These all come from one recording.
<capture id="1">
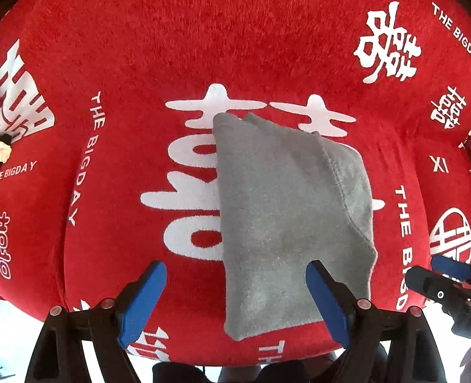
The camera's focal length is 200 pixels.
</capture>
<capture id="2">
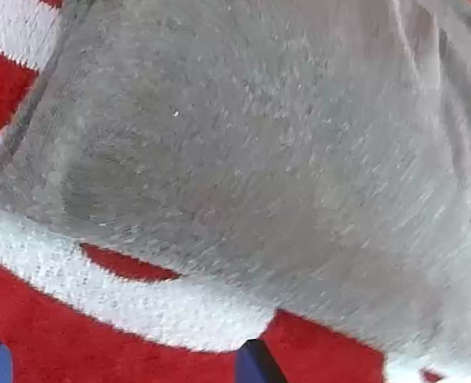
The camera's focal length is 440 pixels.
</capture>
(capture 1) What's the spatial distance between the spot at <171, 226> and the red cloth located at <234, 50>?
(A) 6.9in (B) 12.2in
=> B
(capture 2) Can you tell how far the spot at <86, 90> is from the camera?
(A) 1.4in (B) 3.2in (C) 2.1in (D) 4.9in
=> D
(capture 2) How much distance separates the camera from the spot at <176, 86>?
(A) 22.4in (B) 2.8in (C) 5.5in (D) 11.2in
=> C
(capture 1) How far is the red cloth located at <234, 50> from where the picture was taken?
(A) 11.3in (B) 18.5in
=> A
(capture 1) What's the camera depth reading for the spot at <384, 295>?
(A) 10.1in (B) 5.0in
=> A
